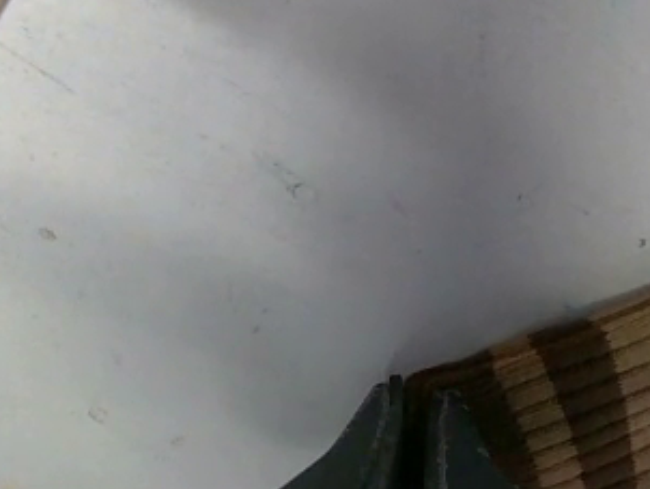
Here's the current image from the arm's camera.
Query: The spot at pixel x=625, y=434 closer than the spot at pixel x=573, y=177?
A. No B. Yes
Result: A. No
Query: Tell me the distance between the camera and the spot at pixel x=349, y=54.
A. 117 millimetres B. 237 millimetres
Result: A. 117 millimetres
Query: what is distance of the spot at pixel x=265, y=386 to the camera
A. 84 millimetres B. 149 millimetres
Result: B. 149 millimetres
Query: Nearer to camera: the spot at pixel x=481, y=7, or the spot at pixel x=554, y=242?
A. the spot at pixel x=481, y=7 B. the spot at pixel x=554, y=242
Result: A. the spot at pixel x=481, y=7
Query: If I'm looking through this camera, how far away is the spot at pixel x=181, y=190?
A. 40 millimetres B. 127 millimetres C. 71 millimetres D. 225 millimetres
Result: B. 127 millimetres
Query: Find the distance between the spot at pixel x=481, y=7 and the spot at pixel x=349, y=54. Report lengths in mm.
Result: 19 millimetres
